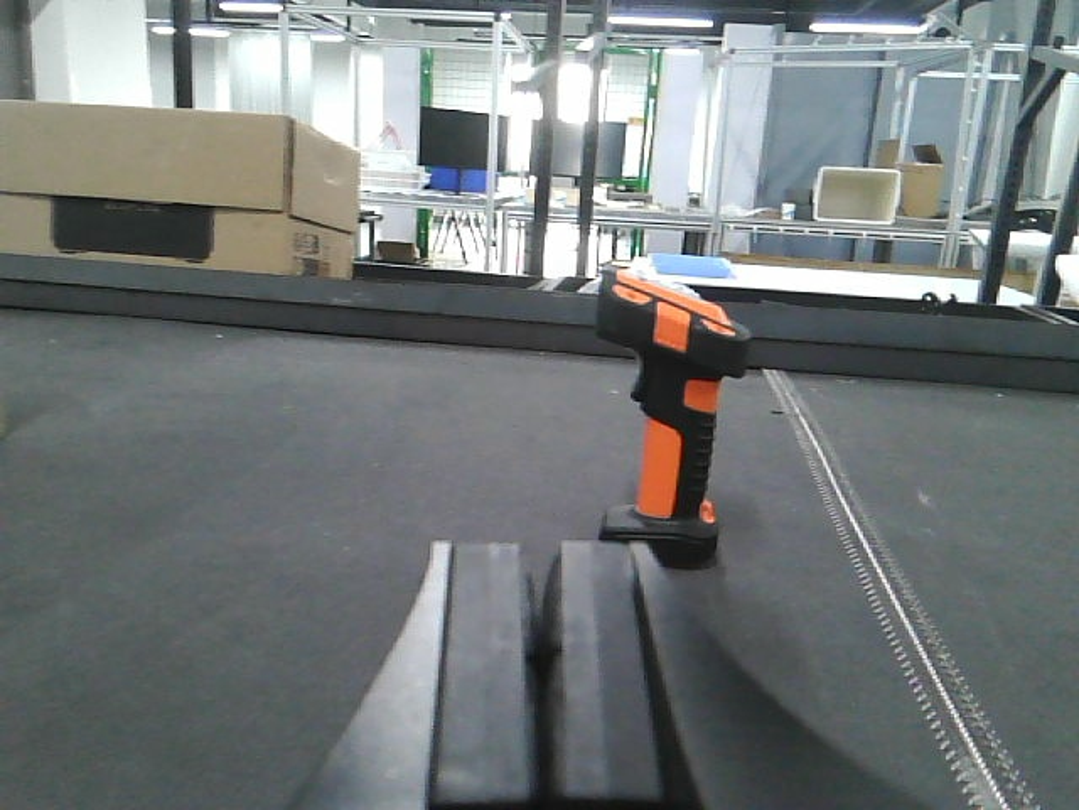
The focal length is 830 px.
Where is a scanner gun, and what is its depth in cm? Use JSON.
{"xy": [675, 407], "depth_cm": 48.0}
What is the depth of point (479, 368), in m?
1.001
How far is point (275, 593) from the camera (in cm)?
47.6
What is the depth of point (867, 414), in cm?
87.9
